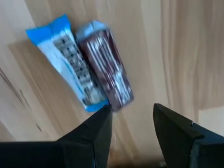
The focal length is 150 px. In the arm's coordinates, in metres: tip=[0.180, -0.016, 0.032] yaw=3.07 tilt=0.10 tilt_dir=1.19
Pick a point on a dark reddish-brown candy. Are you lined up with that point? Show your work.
Dark reddish-brown candy: at (108, 65)
Going straight down, the gripper lands at: (132, 82)
Gap right in the image ≈ -0.023 m
Gap up in the image ≈ 0.022 m
Image right, in the arm's axes = (cos(yaw), sin(yaw)) = (cos(3.07), sin(3.07)) = (-0.997, 0.072)
Image up, in the arm's axes = (-sin(yaw), cos(yaw)) = (-0.072, -0.997)
Move = gap right × image right + gap up × image up = -0.023 × (-0.997, 0.072) + 0.022 × (-0.072, -0.997) = (0.021, -0.024) m
Goal = tip + move = (0.180, -0.016) + (0.021, -0.024) = (0.201, -0.040) m
Distance to move = √(0.021² + (-0.024)²) = 0.032 m
Lined up (within 0.02 m)? 0.032 ≥ 0.02, so no
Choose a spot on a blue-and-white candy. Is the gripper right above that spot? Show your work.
Blue-and-white candy: at (73, 65)
Going straight down, the gripper lands at: (132, 82)
Gap right in the image ≈ -0.052 m
Gap up in the image ≈ 0.022 m
Image right, in the arm's axes = (cos(yaw), sin(yaw)) = (cos(3.07), sin(3.07)) = (-0.997, 0.072)
Image up, in the arm's axes = (-sin(yaw), cos(yaw)) = (-0.072, -0.997)
Move = gap right × image right + gap up × image up = -0.052 × (-0.997, 0.072) + 0.022 × (-0.072, -0.997) = (0.050, -0.026) m
Goal = tip + move = (0.180, -0.016) + (0.050, -0.026) = (0.230, -0.042) m
Distance to move = √(0.050² + (-0.026)²) = 0.056 m
Lined up (within 0.02 m)? 0.056 ≥ 0.02, so no
